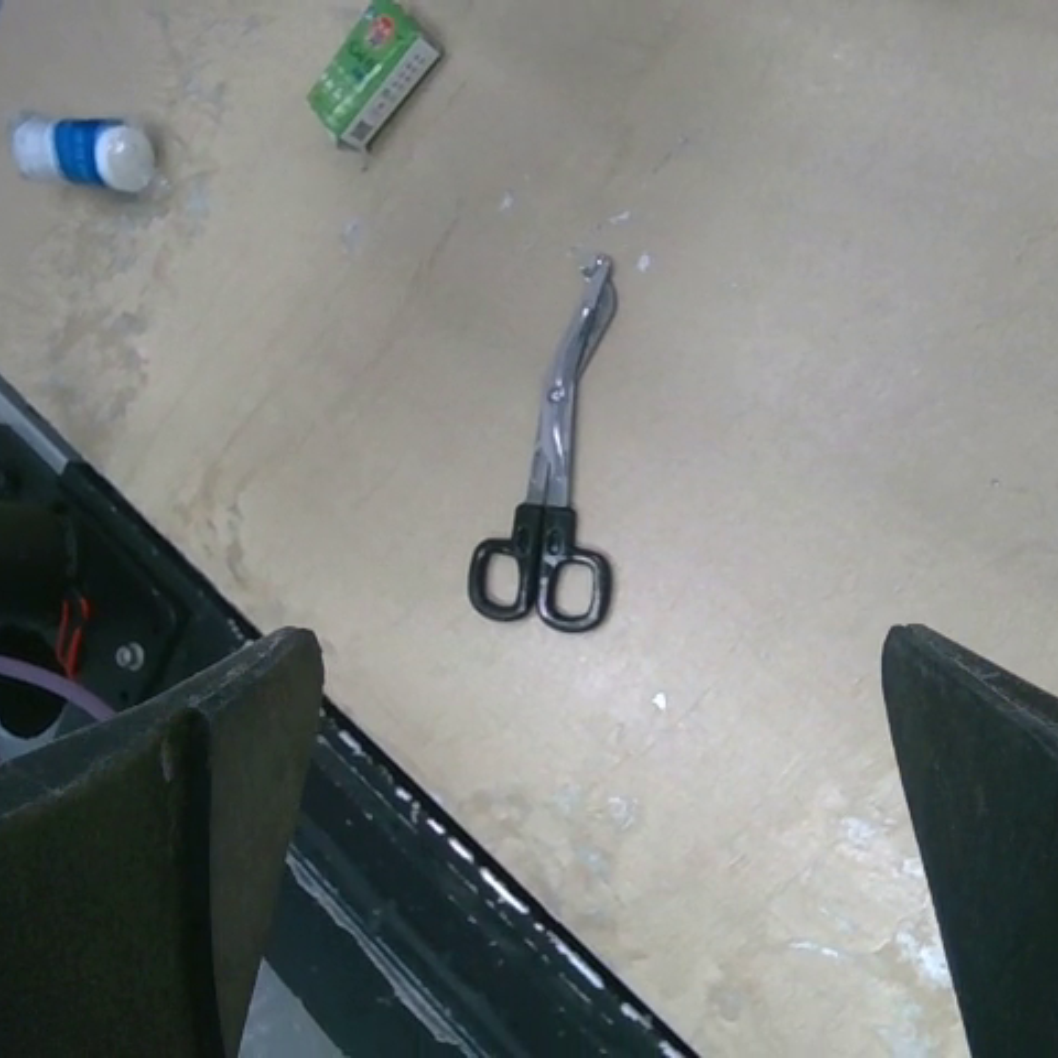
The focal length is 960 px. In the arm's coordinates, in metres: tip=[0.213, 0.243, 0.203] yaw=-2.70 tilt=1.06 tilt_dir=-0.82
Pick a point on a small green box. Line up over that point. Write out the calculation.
Small green box: at (389, 56)
Going straight down, the gripper lands at: (882, 636)
Offset right in the picture ≈ -0.192 m
Offset up in the picture ≈ 0.244 m
Picture right, in the arm's axes = (cos(yaw), sin(yaw)) = (cos(-2.70), sin(-2.70)) = (-0.904, -0.427)
Picture up, in the arm's axes = (-sin(yaw), cos(yaw)) = (0.427, -0.904)
Move = offset right * picture right + offset up * picture up = -0.192 * (-0.904, -0.427) + 0.244 * (0.427, -0.904) = (0.278, -0.139) m
New position = tip + move = (0.213, 0.243) + (0.278, -0.139) = (0.491, 0.104) m
Length of the move = sqrt(0.278^2 + (-0.139)^2) = 0.311 m
Lined up to begin with (within 0.02 m)? 0.311 >= 0.02, so no
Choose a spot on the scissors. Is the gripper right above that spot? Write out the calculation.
Scissors: at (543, 549)
Going straight down, the gripper lands at: (882, 636)
Offset right in the picture ≈ -0.129 m
Offset up in the picture ≈ 0.033 m
Picture right, in the arm's axes = (cos(yaw), sin(yaw)) = (cos(-2.70), sin(-2.70)) = (-0.904, -0.427)
Picture up, in the arm's axes = (-sin(yaw), cos(yaw)) = (0.427, -0.904)
Move = offset right * picture right + offset up * picture up = -0.129 * (-0.904, -0.427) + 0.033 * (0.427, -0.904) = (0.131, 0.025) m
New position = tip + move = (0.213, 0.243) + (0.131, 0.025) = (0.344, 0.268) m
Length of the move = sqrt(0.131^2 + 0.025^2) = 0.133 m
Lined up (within 0.02 m)? 0.133 >= 0.02, so no
